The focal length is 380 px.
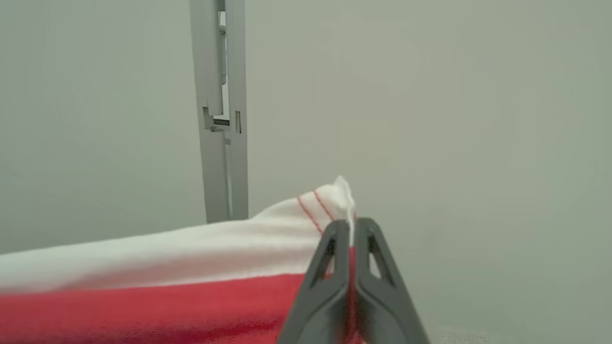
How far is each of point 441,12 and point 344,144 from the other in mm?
224

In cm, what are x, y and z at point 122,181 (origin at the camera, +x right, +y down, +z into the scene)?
(-32.1, 1.8, 70.2)

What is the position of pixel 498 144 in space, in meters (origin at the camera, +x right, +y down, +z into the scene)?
(0.279, -0.041, 0.537)

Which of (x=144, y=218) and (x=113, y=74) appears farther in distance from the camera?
(x=144, y=218)

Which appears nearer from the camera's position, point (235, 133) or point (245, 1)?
point (245, 1)

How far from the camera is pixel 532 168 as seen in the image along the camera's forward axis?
0.535 meters

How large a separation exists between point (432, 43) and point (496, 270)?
1.206 ft

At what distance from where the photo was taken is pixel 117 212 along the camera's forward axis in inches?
28.48

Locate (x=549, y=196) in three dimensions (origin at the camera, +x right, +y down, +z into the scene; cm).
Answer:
(36.2, 3.5, 54.0)

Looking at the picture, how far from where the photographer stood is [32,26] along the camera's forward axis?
65.7cm

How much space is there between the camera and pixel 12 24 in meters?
0.664

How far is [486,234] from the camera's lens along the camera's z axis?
57.8cm

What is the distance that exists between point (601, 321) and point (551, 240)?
180 millimetres

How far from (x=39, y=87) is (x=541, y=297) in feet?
2.986

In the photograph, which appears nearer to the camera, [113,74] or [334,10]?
[334,10]

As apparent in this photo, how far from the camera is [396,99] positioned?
0.554m

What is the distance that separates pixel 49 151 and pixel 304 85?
1.584 ft

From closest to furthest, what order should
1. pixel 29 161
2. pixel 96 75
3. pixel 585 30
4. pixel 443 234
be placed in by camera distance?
pixel 585 30
pixel 443 234
pixel 96 75
pixel 29 161

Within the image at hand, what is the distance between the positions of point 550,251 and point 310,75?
0.458 metres

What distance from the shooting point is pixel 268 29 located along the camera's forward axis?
571 millimetres

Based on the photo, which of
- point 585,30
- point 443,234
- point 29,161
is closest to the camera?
point 585,30

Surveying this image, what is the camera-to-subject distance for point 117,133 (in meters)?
0.676

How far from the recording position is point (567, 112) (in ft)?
1.656
